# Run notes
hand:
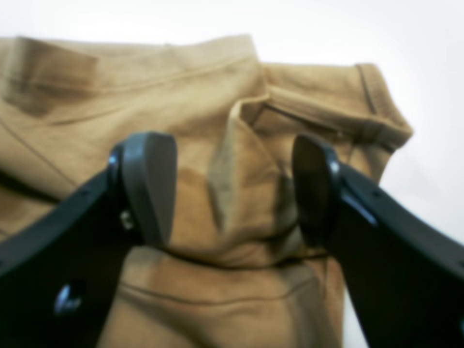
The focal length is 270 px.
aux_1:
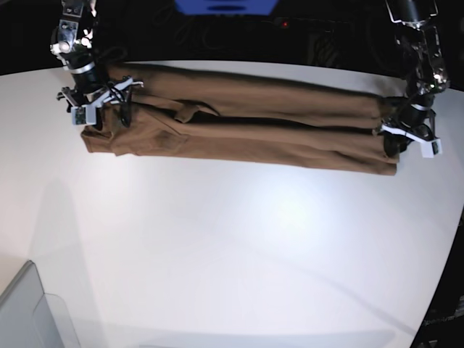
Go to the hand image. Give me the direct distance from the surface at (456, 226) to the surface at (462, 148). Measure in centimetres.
4

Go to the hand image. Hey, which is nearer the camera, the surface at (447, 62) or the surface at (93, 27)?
surface at (447, 62)

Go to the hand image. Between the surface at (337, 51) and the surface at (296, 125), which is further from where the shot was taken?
surface at (337, 51)

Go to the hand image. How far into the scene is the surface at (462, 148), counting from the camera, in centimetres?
13

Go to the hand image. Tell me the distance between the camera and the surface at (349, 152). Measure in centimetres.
12

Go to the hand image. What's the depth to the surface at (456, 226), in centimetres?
12

